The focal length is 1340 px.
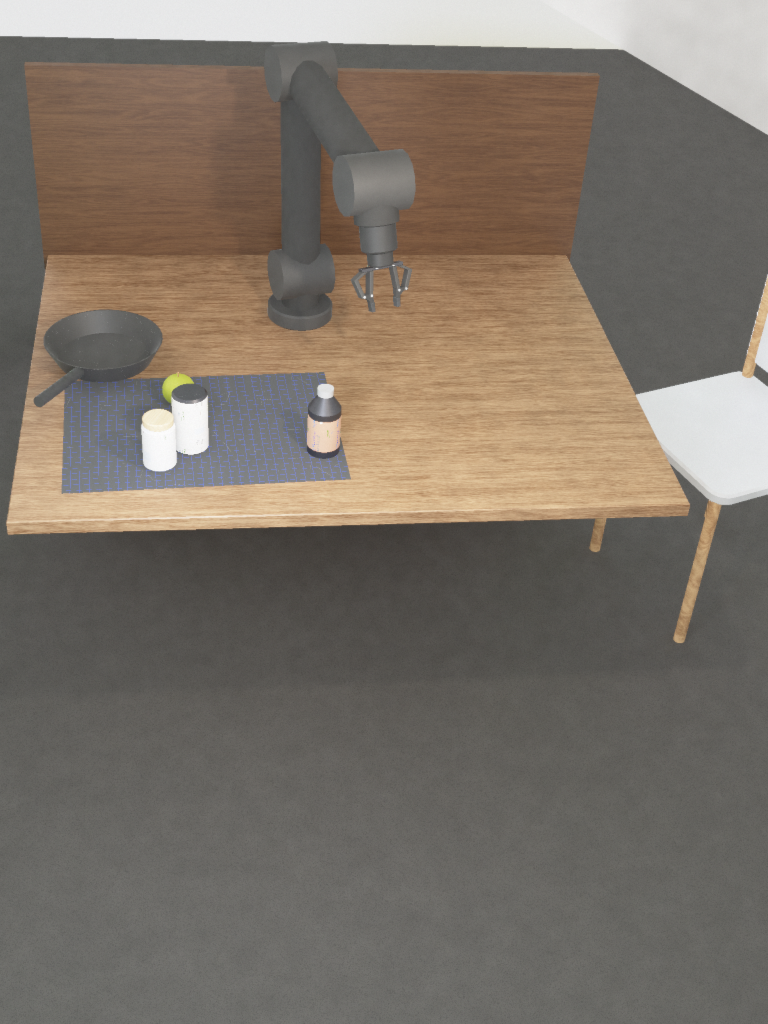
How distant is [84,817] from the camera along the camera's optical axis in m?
2.764

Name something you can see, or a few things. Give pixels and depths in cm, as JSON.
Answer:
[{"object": "can", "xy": [190, 418], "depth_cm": 246.2}, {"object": "jar", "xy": [158, 440], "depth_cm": 242.0}]

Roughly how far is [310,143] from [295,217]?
15.9 centimetres

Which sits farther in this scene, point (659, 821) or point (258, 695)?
point (258, 695)

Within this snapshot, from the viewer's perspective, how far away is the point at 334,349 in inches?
112.42

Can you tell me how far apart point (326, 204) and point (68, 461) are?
0.999m

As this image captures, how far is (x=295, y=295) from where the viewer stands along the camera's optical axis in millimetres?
2874

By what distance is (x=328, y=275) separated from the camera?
9.403 ft

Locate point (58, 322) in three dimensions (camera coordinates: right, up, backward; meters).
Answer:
(-0.675, 0.393, -2.784)

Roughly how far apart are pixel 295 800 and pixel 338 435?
821 mm

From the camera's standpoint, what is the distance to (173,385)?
2608 millimetres

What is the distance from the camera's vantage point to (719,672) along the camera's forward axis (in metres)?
3.227

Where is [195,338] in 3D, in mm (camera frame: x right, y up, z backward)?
(-401, 369, -2855)

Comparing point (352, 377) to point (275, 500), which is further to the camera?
point (352, 377)

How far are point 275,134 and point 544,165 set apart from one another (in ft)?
2.068

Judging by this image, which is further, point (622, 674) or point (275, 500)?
point (622, 674)

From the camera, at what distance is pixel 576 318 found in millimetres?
3029

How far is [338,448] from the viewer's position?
2545 millimetres
